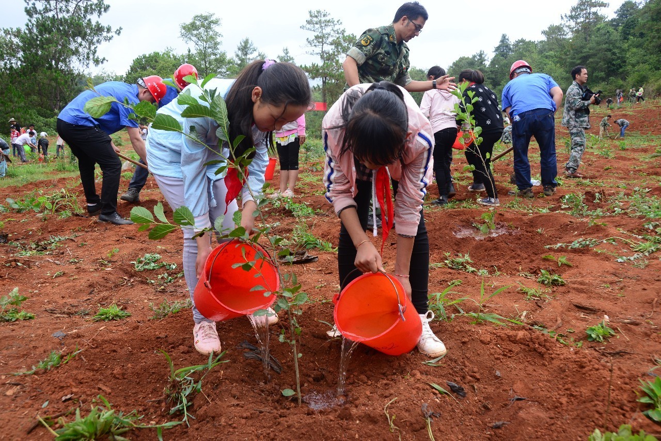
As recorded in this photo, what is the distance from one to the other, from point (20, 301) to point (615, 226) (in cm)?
417

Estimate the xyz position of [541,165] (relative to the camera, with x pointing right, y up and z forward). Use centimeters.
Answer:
(254, 66, 505)

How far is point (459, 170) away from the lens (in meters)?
7.41

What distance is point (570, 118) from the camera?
20.7 feet

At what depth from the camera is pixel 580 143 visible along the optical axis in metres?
6.20

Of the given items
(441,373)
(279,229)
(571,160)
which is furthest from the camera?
(571,160)

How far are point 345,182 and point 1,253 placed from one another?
3.38 meters

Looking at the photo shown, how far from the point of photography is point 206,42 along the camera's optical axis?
3612 cm

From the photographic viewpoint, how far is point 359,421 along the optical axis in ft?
4.89

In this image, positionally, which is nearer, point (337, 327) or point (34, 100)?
point (337, 327)

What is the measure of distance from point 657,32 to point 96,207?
2933cm

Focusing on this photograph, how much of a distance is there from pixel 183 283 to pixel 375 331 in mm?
1677

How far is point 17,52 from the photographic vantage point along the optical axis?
2506cm

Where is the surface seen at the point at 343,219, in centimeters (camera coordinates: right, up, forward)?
(5, 0, 176)

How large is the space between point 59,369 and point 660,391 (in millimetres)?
2179

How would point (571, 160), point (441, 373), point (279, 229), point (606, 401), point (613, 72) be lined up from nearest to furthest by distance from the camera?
1. point (606, 401)
2. point (441, 373)
3. point (279, 229)
4. point (571, 160)
5. point (613, 72)

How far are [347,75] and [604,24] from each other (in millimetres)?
36632

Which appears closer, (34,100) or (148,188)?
(148,188)

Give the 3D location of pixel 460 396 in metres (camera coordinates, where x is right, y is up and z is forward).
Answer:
(0.50, -0.68, 1.62)

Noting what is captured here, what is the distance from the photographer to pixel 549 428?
4.63 feet

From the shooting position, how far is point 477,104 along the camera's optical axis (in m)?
4.65

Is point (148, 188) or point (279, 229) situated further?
point (148, 188)

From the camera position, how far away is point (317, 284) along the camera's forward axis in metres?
2.75
